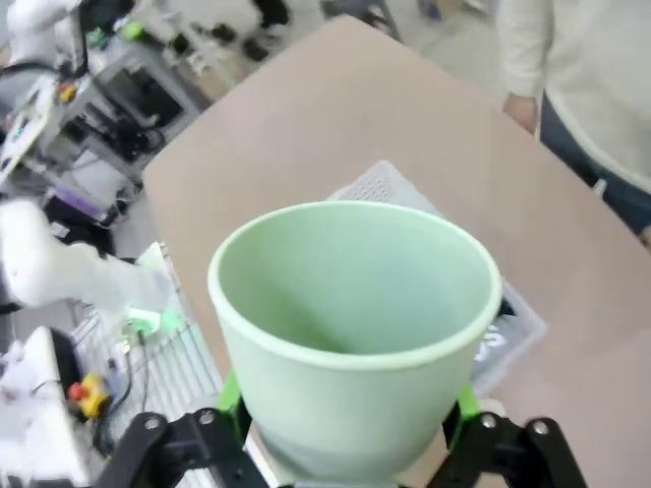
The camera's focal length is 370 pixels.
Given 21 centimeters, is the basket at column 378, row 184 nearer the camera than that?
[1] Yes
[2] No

[2] No

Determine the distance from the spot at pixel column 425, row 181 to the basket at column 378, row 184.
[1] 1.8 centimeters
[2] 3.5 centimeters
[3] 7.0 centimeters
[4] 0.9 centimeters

[3] 7.0 centimeters

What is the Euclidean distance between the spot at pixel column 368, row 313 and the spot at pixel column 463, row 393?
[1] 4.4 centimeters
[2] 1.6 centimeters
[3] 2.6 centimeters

[1] 4.4 centimeters

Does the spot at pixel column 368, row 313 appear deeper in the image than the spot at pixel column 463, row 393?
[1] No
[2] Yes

[2] Yes

